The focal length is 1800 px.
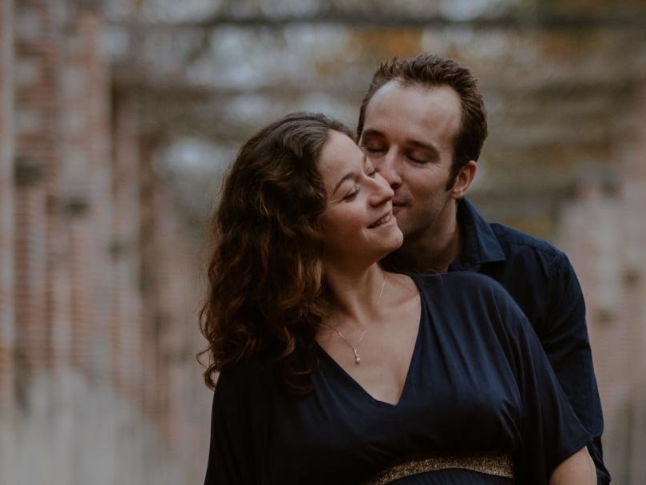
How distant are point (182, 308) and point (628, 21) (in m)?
14.2

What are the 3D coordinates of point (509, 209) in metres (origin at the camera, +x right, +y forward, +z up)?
(3.62, 35.03, 0.64)

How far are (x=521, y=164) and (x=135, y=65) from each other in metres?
10.9

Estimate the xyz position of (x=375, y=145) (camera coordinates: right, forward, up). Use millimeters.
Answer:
(125, 4285, 229)

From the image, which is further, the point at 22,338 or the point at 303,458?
the point at 22,338

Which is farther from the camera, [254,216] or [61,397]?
[61,397]

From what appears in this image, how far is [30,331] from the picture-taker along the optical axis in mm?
16611

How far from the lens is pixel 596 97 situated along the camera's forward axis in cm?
2439

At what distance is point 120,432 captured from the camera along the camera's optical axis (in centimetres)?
2191

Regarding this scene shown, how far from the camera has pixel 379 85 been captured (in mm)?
4374

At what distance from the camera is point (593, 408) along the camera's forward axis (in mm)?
4142

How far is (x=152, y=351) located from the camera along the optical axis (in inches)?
1138

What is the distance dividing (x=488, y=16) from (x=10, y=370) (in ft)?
21.4

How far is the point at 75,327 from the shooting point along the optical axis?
19877mm

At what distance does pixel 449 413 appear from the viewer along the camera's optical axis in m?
3.76

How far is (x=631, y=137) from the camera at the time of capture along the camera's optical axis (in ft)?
89.5

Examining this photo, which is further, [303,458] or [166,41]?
[166,41]

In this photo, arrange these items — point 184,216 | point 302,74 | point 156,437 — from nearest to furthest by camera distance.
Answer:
1. point 302,74
2. point 156,437
3. point 184,216

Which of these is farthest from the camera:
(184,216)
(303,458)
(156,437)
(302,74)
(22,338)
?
(184,216)

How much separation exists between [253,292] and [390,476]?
49cm

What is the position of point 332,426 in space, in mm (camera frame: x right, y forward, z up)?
(20, 3748, -382)

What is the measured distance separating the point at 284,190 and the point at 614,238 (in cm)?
2637

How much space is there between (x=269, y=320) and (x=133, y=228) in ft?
70.3
